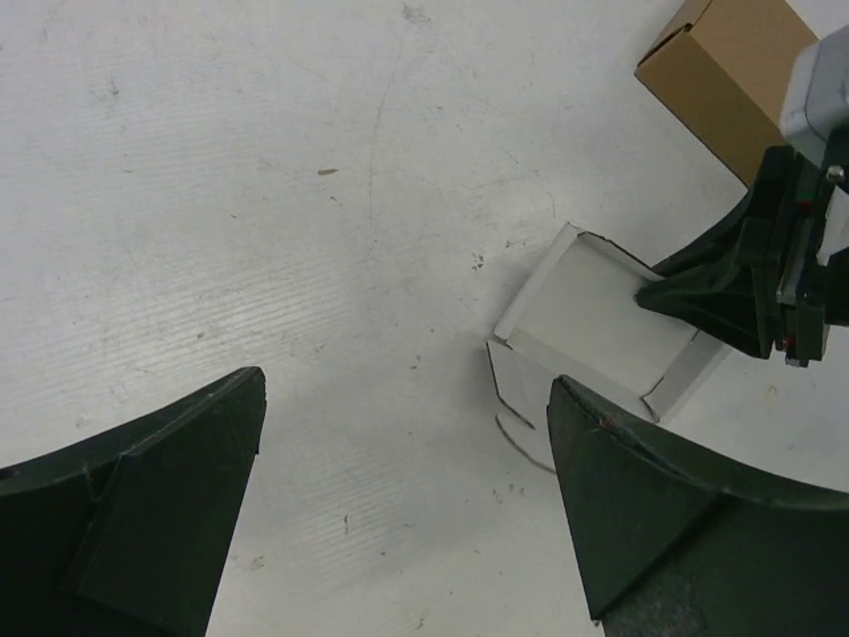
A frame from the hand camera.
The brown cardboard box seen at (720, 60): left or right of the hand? right
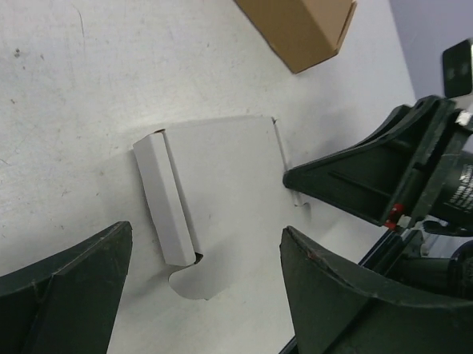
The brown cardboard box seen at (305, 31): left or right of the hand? right
